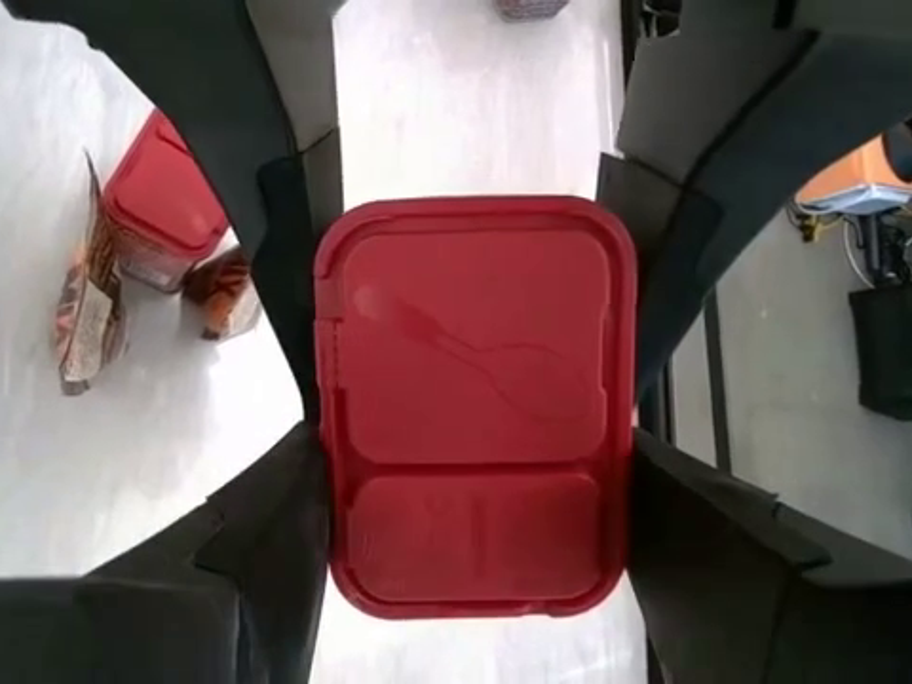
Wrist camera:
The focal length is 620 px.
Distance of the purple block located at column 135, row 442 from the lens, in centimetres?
There isn't a purple block in this view.
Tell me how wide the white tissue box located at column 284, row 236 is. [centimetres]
This image doesn't seem to have a white tissue box in it.
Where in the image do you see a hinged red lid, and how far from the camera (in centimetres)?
column 477, row 380, 8.9cm
